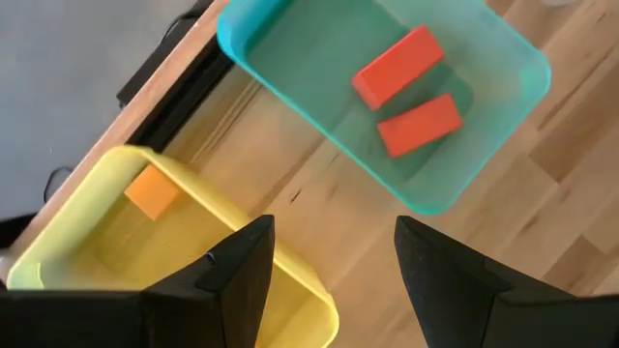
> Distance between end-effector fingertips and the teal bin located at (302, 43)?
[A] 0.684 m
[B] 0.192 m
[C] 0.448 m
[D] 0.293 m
[B] 0.192 m
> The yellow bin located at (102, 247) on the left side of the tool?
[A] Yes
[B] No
[A] Yes
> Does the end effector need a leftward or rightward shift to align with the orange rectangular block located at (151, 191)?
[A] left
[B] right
[A] left
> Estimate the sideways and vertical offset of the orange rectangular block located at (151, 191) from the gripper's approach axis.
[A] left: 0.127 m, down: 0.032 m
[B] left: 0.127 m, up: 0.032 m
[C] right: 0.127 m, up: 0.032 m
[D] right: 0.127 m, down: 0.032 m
[A] left: 0.127 m, down: 0.032 m
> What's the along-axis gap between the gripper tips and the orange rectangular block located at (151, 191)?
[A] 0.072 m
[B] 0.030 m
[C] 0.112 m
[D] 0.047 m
[C] 0.112 m
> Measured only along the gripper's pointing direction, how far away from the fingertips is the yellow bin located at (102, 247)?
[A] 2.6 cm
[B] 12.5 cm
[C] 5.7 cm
[B] 12.5 cm
